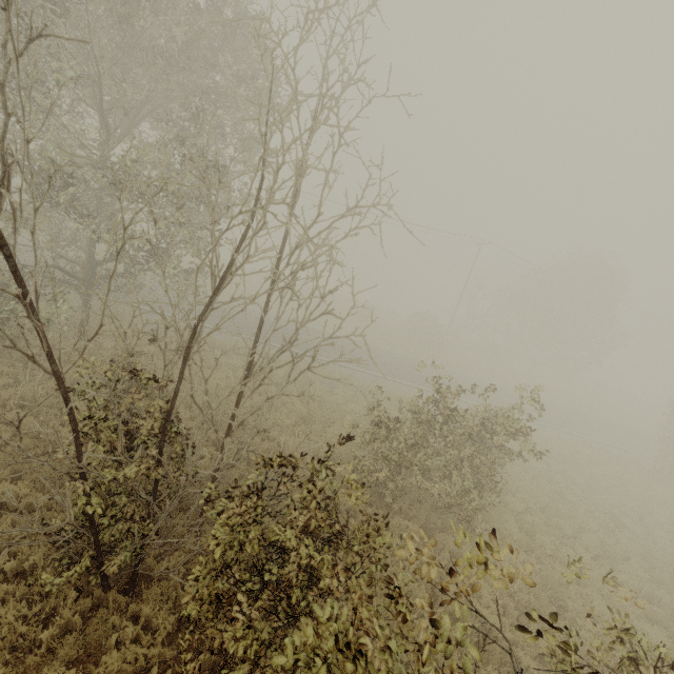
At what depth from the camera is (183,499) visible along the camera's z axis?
585 cm

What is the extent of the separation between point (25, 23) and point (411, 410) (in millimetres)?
12782

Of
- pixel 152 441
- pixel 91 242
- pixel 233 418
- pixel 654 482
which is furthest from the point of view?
pixel 654 482

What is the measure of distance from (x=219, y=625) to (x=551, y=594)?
954cm

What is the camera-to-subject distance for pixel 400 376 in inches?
905

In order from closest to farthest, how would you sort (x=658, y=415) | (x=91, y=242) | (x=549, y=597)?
(x=549, y=597)
(x=91, y=242)
(x=658, y=415)

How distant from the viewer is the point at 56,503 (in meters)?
7.38

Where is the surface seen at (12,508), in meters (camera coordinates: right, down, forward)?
(-6.70, 3.53, 6.95)

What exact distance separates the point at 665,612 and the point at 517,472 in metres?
5.63

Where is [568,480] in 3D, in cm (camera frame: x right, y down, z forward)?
(1098, 682, 1600)

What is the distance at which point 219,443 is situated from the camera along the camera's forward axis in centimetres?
691

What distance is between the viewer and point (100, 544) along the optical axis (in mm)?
5570

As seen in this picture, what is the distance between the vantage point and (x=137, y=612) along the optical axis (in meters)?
5.96

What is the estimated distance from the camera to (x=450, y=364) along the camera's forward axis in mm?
31844

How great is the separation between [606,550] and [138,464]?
14608 millimetres

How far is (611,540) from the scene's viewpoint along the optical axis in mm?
12305

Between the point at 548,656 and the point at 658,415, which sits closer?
the point at 548,656

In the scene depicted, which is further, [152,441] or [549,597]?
[549,597]

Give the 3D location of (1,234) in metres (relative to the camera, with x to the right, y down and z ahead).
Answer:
(-2.91, -0.89, 2.92)

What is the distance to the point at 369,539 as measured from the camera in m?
4.16

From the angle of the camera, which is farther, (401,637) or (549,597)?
(549,597)

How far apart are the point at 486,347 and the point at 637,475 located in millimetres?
22516
